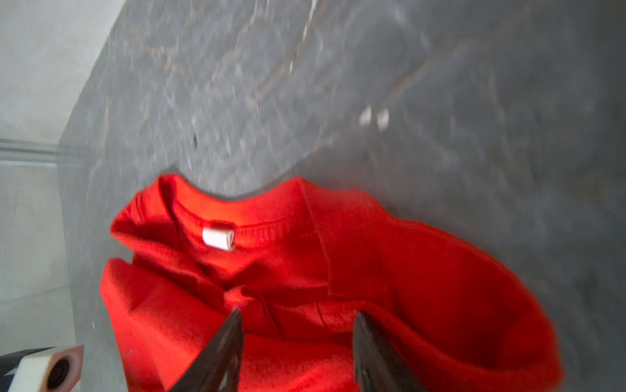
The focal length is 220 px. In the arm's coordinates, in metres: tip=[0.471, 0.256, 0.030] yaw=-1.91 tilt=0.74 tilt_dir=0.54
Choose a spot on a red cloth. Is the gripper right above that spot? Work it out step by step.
Red cloth: at (324, 259)
Going straight down, the gripper lands at: (308, 312)
Offset right in the image ~ 0.007 m
Offset up in the image ~ 0.024 m
Image right, in the arm's axes = (cos(yaw), sin(yaw)) = (cos(-1.91), sin(-1.91)) = (-0.333, -0.943)
Image up, in the arm's axes = (-sin(yaw), cos(yaw)) = (0.943, -0.333)
Move = offset right * image right + offset up * image up = 0.007 * (-0.333, -0.943) + 0.024 * (0.943, -0.333) = (0.020, -0.015) m
New position = tip + move = (0.471, 0.256) + (0.020, -0.015) = (0.491, 0.241) m
Distance to move = sqrt(0.020**2 + (-0.015)**2) = 0.025 m
Lined up (within 0.02 m)? 0.025 >= 0.02, so no
